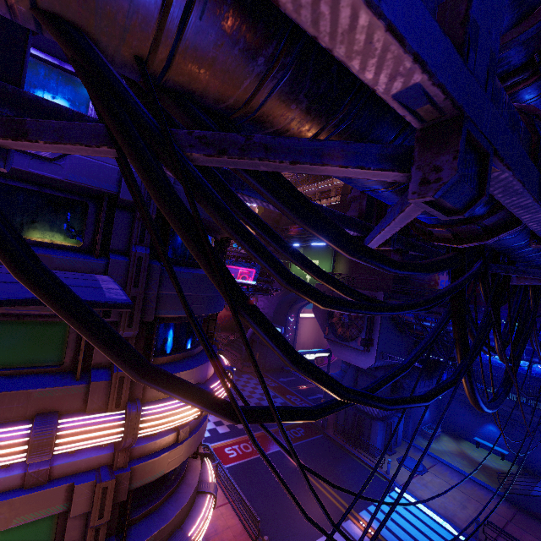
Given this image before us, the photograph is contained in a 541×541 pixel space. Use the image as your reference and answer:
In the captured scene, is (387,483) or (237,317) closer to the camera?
(237,317)

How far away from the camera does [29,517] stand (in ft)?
19.9

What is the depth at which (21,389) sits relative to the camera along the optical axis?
5.90m

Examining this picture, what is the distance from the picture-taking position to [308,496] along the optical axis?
56.4 ft

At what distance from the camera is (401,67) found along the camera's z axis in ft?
3.11

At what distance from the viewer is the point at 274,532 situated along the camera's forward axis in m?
14.5

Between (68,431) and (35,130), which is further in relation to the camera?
(68,431)

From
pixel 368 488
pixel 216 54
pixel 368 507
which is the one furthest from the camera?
pixel 368 488

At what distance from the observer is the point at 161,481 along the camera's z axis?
29.0 feet

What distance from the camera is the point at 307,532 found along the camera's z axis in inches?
580

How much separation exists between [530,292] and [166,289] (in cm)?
878

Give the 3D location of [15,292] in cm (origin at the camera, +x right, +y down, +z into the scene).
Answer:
(-258, 23, 274)

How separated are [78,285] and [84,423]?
4462mm

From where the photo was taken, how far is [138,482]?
7.40m

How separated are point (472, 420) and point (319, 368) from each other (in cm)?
3386

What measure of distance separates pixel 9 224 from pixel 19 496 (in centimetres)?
821

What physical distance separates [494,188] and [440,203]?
84 centimetres

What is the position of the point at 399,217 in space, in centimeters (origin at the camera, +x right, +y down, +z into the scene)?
(98, -40, 205)

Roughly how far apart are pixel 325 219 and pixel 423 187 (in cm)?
102

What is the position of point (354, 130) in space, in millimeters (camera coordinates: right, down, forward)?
(532, -884, 1710)

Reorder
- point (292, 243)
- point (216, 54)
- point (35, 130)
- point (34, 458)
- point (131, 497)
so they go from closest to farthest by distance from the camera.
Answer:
point (216, 54) < point (35, 130) < point (34, 458) < point (131, 497) < point (292, 243)

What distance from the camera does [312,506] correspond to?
16.5m

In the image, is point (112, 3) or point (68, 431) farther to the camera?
point (68, 431)
